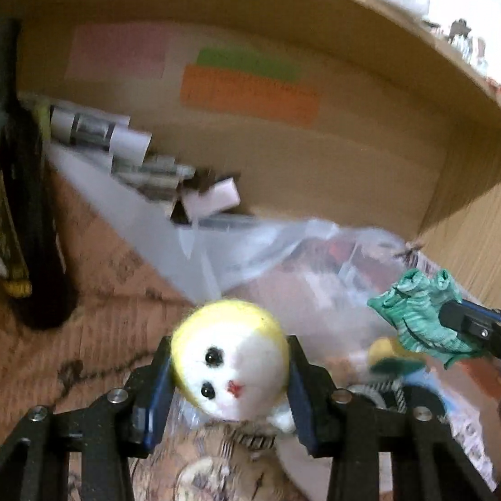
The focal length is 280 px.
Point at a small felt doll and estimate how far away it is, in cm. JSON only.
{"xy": [228, 358], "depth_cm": 8.3}
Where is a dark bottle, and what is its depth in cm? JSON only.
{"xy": [8, 184], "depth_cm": 15.5}
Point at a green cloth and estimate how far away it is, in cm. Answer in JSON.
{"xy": [416, 315], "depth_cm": 16.6}
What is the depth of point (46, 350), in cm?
20.5
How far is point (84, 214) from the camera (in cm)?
22.9
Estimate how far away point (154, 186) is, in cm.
28.2
